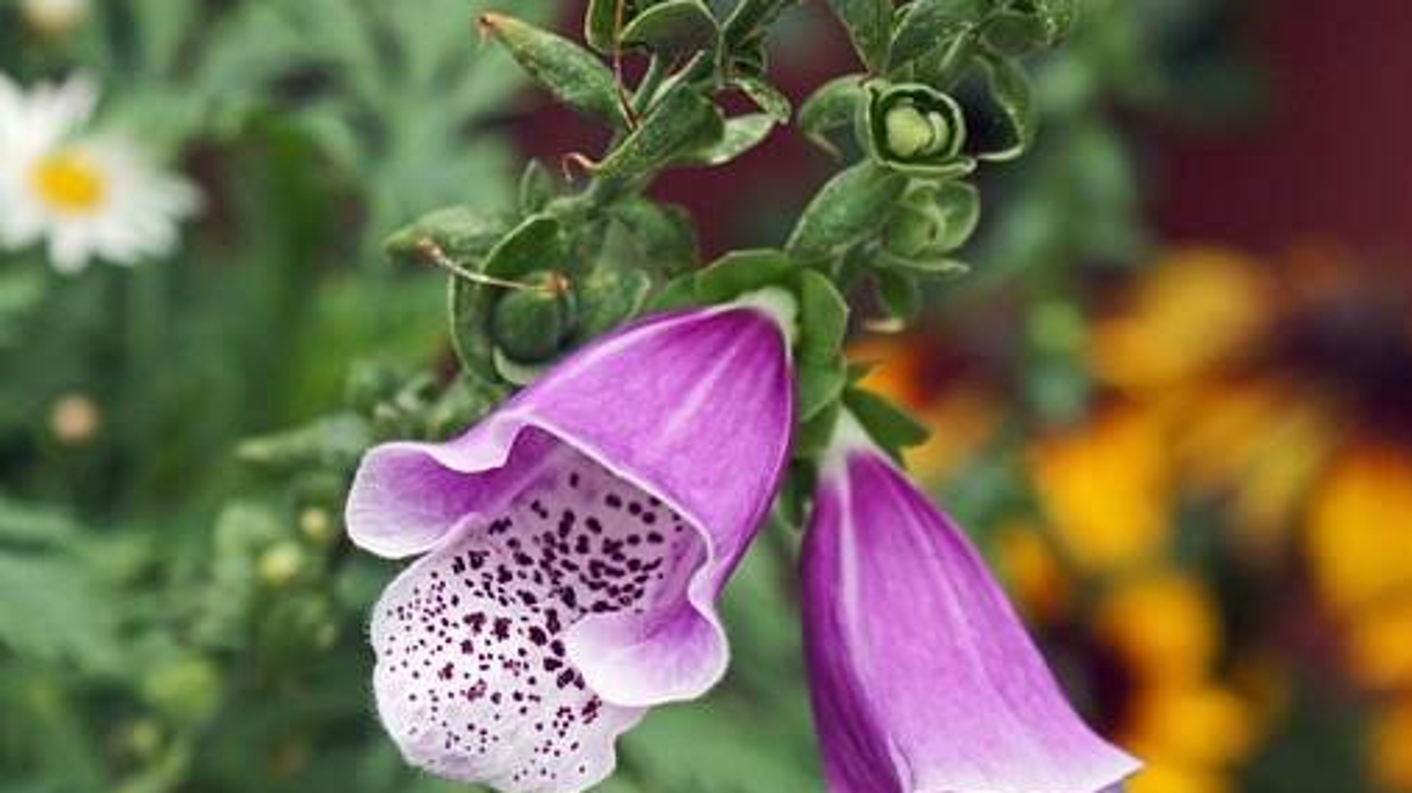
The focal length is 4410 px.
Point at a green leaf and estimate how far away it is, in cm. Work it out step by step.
Position in the image: (561, 68)
Edges: (483, 15), (628, 118)
Apparent size = √((628 - 483)² + (118 - 15)²) = 178 px
Real size ≈ 1.4 cm
Depth = focal length · real size / apparent size = 4410 · 1.4 / 178 = 34.7 cm
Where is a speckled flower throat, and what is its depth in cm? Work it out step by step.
Position in the image: (575, 552)
Edges: (408, 758), (758, 307)
Apparent size = √((758 - 408)² + (758 - 307)²) = 571 px
Real size ≈ 4.6 cm
Depth = focal length · real size / apparent size = 4410 · 4.6 / 571 = 35.5 cm
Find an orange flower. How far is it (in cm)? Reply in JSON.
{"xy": [1335, 413], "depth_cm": 71.6}
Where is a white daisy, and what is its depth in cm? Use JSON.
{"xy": [62, 176], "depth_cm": 49.6}
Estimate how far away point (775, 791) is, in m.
0.50
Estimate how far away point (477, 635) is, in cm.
35.0
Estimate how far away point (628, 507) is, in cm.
36.2
